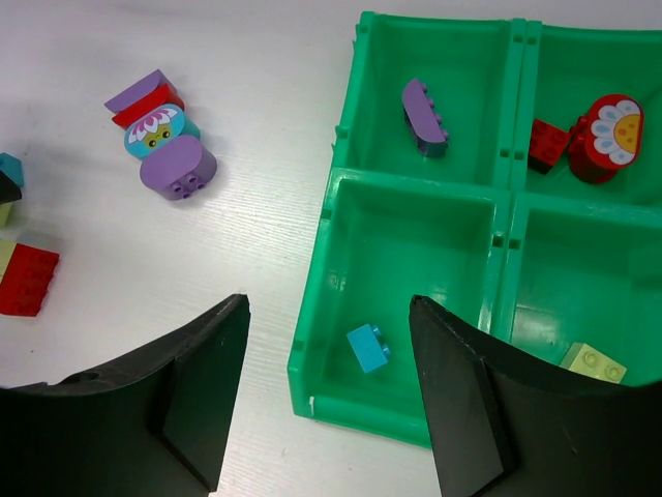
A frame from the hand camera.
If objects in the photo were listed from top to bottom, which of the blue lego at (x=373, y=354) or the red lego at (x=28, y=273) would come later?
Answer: the blue lego
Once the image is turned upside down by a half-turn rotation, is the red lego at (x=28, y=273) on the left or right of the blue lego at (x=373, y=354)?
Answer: right
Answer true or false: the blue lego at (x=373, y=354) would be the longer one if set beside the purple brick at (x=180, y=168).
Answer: false
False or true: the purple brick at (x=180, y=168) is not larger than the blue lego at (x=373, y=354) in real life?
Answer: false
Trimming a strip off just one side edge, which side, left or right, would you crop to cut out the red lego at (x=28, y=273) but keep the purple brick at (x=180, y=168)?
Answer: left
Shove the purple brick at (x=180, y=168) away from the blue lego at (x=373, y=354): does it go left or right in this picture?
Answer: left
